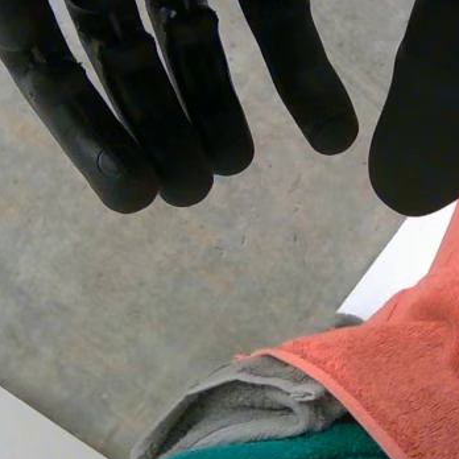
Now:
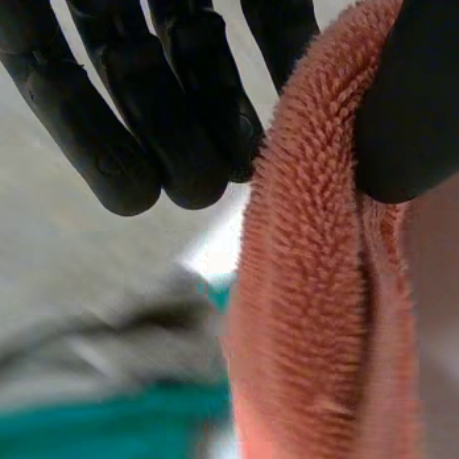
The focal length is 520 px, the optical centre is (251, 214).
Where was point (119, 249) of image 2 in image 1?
[249, 293]
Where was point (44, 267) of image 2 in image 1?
[182, 317]
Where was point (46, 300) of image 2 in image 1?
[188, 349]
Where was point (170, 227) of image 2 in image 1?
[295, 266]
